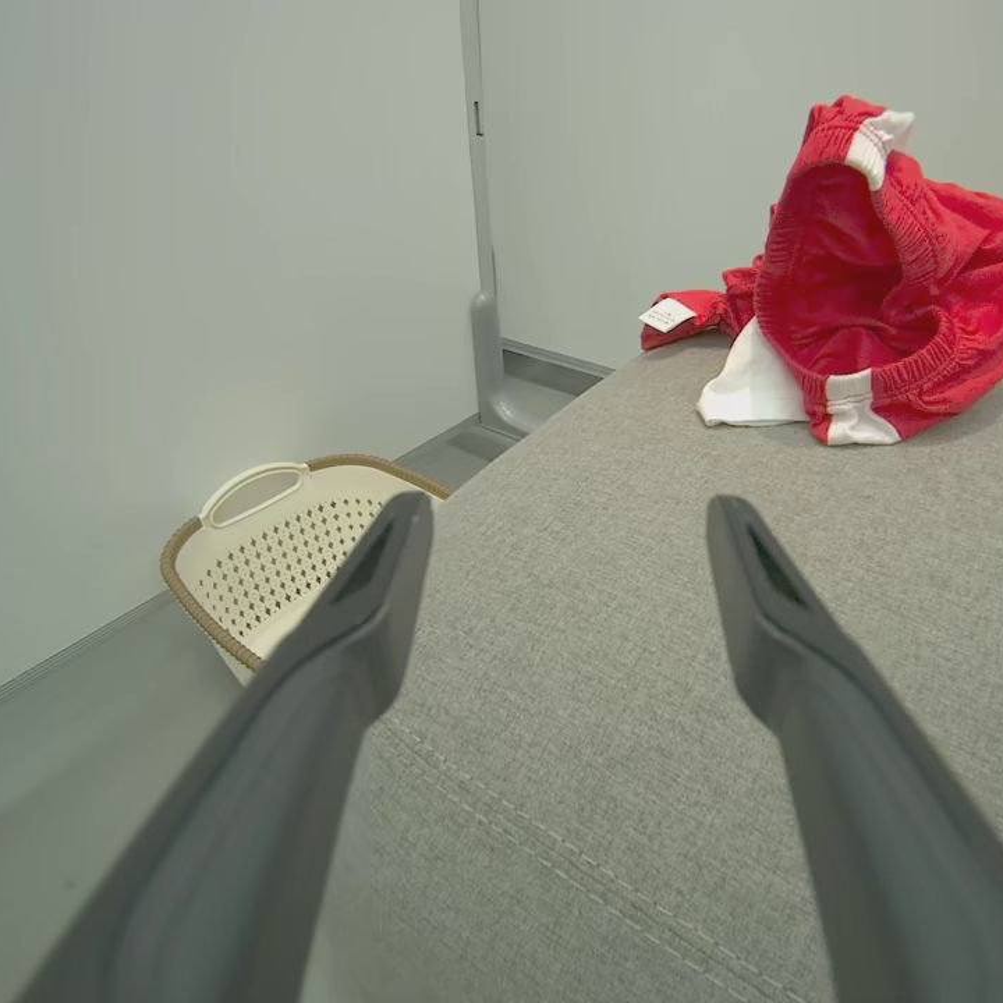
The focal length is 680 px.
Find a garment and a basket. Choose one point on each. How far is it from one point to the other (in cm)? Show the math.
Garment: at (886, 294), depth: about 34.6 cm
Basket: at (248, 566), depth: about 70.6 cm
Gap across the image: about 51.9 cm
Depth gap = 70.6 - 34.6 = 36.0 cm
Total distance = sqrt(gap across the image^2 + depth gap^2) = sqrt(51.9^2 + 36.0^2) = 63.2 cm
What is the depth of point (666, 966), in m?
0.19
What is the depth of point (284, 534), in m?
0.73
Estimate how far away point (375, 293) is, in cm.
74.4
